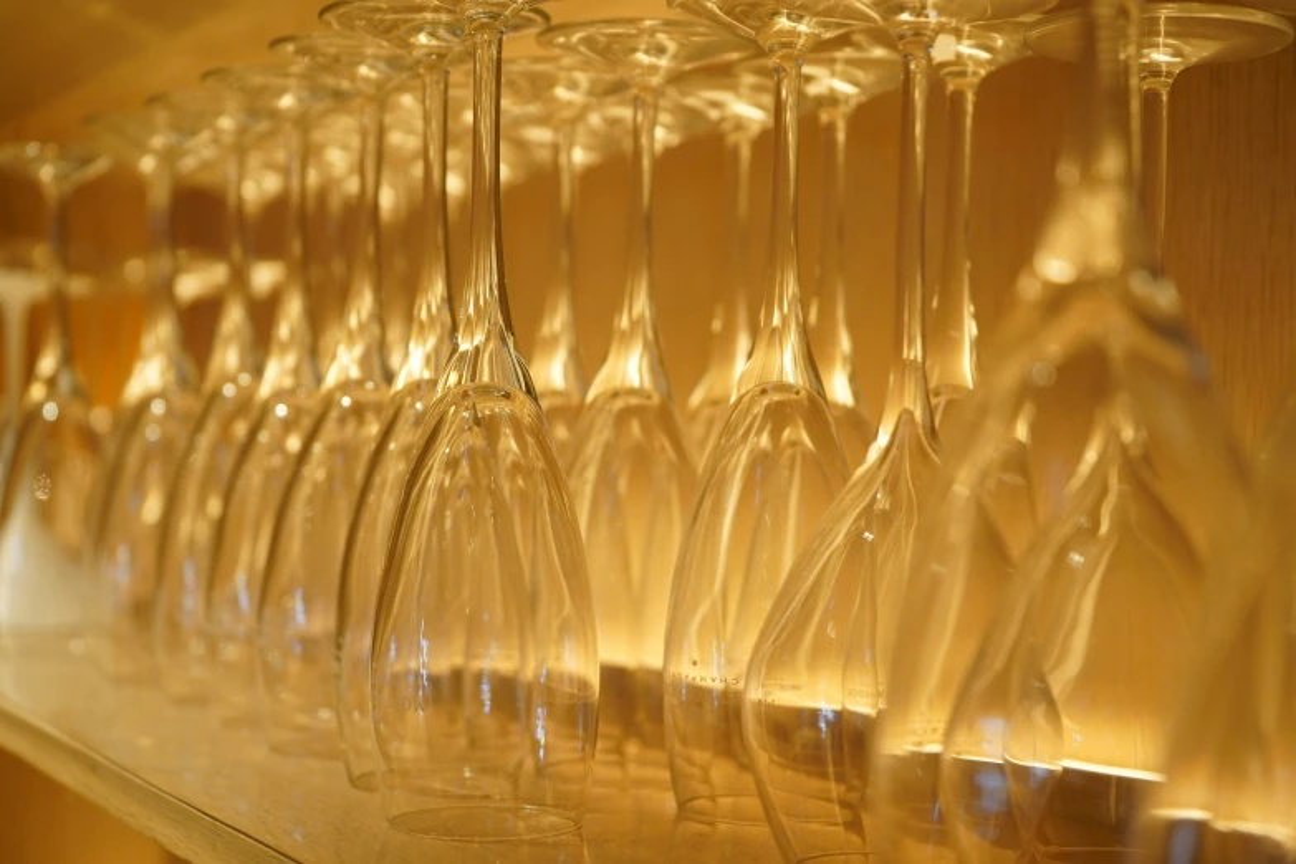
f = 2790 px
The maximum extent of the glass stem seen at (911, 244) is roughly 0.105 m.
The distance separating the glass stem seen at (911, 244) and the upside-down wine glass seen at (636, 403) is roughly 0.142 m.
